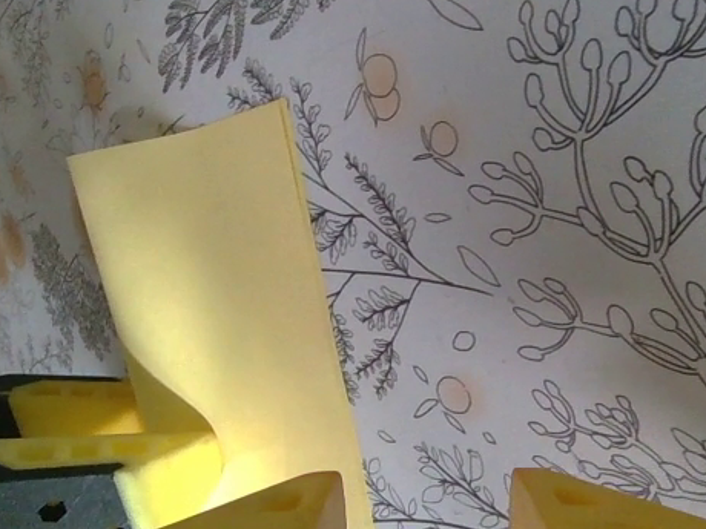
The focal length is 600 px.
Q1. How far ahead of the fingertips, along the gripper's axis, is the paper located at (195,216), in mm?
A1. 95 millimetres.

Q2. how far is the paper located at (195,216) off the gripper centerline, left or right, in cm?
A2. 6.6 centimetres to the left or so.

